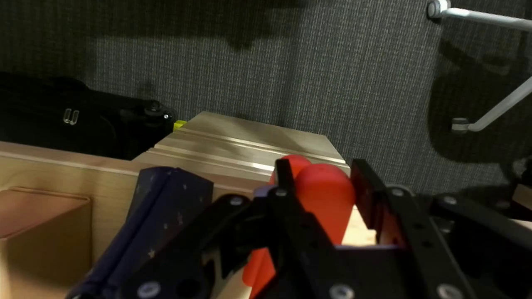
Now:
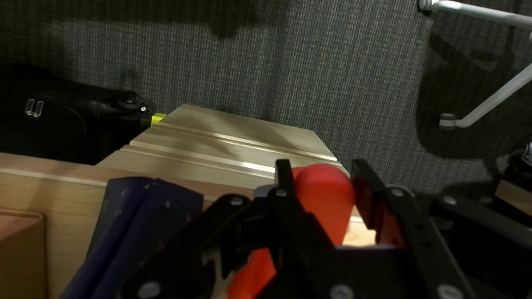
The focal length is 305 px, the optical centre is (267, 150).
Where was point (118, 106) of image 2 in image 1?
[144, 113]
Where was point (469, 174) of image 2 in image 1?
[484, 178]
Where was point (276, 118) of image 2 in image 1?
[290, 123]
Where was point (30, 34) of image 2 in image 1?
[67, 50]
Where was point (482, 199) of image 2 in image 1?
[499, 203]
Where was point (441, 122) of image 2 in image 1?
[453, 126]
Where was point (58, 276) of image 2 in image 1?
[100, 248]
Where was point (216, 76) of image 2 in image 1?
[233, 85]
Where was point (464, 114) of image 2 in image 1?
[476, 118]
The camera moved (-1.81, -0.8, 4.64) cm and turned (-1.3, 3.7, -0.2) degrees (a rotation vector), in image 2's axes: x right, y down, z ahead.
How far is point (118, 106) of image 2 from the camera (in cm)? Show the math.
Same point in image 1: (144, 113)
Lens distortion: small
Without the rotation = (144, 113) rotated by (1.3, -3.7, 0.2) degrees = (120, 104)
Shift in x = 120 - 118 = 2 px, too small to triangulate
Depth by eye ≈ 75.6 cm
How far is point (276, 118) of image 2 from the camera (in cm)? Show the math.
Same point in image 1: (290, 123)
Lens distortion: small
Without the rotation = (290, 123) rotated by (1.3, -3.7, 0.2) degrees = (270, 116)
Shift in x = 270 - 276 = -6 px, too small to triangulate
Depth by eye ≈ 97.1 cm
